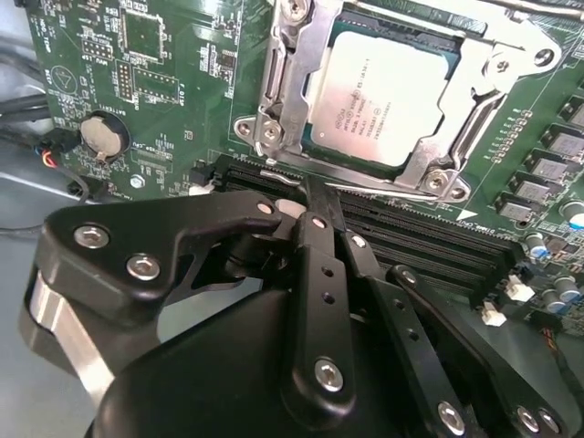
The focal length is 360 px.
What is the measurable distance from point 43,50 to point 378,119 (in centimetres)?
14.5

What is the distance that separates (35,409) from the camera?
0.393 ft

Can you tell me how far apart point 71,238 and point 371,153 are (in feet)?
0.355

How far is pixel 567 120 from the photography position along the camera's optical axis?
0.121m

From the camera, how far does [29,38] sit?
0.168 metres

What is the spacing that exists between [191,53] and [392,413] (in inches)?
5.45

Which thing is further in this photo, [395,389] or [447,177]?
[447,177]

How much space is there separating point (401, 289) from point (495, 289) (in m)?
0.090

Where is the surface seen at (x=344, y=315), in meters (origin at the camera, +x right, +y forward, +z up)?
(0.012, 0.079, -0.022)

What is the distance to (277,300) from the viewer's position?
3.35 inches

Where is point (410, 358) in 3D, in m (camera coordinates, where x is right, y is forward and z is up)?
(0.025, 0.075, -0.030)

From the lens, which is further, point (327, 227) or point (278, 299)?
point (327, 227)

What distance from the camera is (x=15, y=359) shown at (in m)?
0.129

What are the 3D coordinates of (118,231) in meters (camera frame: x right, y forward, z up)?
(-0.036, 0.075, -0.003)

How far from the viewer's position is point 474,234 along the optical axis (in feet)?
0.530

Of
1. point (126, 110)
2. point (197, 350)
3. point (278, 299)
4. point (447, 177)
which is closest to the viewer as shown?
point (197, 350)

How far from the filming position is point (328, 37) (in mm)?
121

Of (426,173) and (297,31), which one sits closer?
(297,31)

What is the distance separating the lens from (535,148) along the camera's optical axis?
13.5 centimetres

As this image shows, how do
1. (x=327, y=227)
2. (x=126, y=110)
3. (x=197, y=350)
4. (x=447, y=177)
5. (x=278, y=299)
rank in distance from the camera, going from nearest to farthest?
(x=197, y=350)
(x=278, y=299)
(x=327, y=227)
(x=447, y=177)
(x=126, y=110)

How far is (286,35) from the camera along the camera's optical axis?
12.5cm

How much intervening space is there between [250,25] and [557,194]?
137mm

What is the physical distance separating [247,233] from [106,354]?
0.051m
